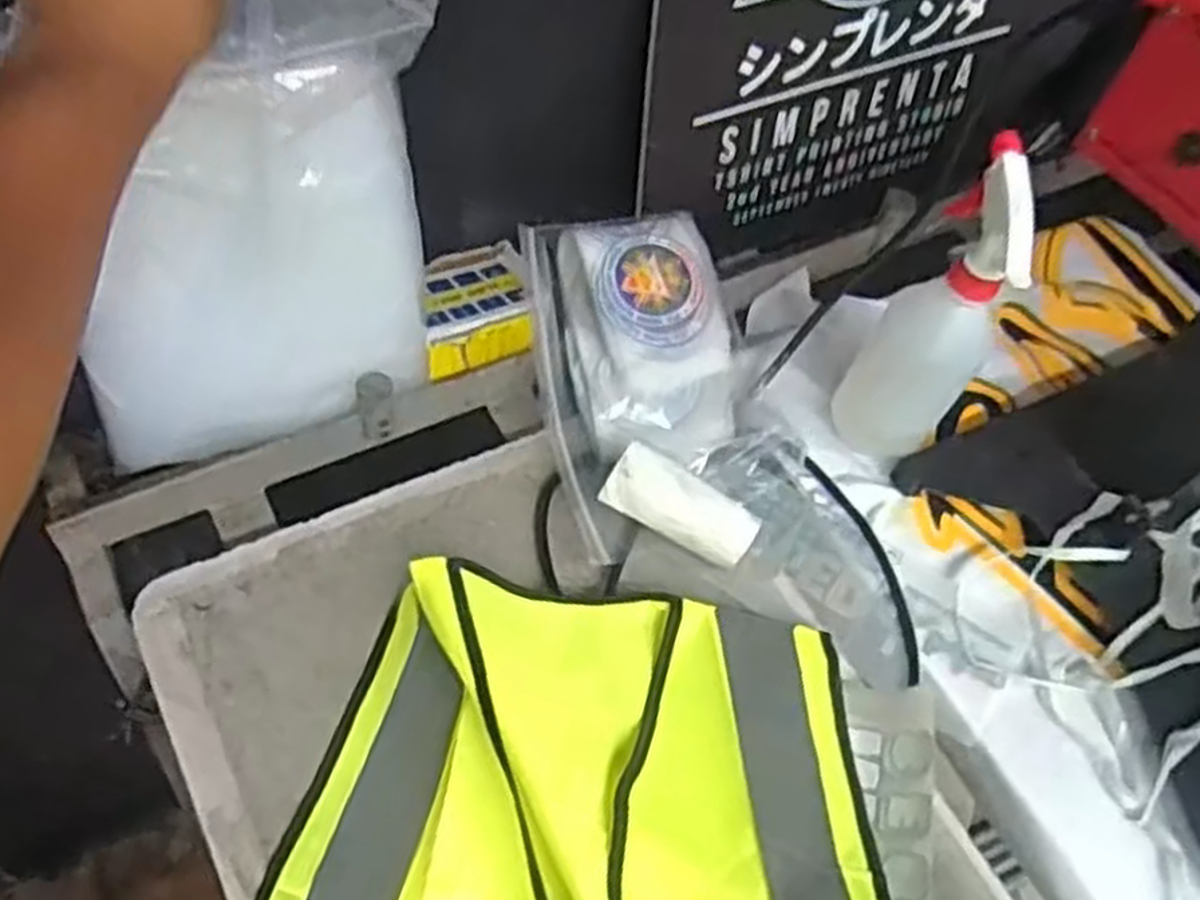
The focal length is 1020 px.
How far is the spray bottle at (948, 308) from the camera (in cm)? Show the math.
Edge pixels: (1029, 164), (846, 446)
True size ≈ 21.5 cm
Apparent size = √((1029 − 846)² + (446 − 164)²) = 336 px
Distance = focal length × true size / apparent size = 1020 × 21.5 / 336 = 65.3 cm
